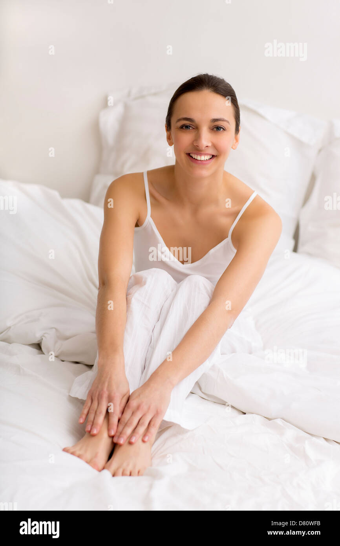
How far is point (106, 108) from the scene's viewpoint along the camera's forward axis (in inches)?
86.6

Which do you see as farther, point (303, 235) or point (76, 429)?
point (303, 235)

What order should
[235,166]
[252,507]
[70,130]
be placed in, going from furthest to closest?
[70,130]
[235,166]
[252,507]

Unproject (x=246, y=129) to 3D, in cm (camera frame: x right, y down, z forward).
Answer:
(30, -57, 191)

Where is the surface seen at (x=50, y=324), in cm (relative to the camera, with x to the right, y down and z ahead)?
(-33, 14, 133)

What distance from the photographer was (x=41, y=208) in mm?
1752

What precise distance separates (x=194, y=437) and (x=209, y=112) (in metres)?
0.74

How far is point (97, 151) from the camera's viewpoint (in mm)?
2250

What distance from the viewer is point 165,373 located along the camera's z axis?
0.96 m

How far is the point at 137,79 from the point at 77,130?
1.17ft

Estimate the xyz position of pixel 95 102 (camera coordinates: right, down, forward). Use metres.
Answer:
(-0.34, -0.78, 2.21)

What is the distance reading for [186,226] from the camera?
4.39ft

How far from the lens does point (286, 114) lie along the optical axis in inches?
77.0

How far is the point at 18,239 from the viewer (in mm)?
1562

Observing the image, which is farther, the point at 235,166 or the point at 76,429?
the point at 235,166

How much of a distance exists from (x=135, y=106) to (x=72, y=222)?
2.21 feet

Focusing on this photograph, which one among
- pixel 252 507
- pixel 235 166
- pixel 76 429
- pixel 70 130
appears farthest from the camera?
pixel 70 130

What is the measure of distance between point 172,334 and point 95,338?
294 millimetres

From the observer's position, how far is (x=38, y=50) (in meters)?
2.16

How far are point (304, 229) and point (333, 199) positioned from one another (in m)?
0.16

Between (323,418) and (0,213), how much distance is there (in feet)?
3.81

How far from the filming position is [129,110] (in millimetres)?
2104

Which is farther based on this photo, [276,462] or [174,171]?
[174,171]
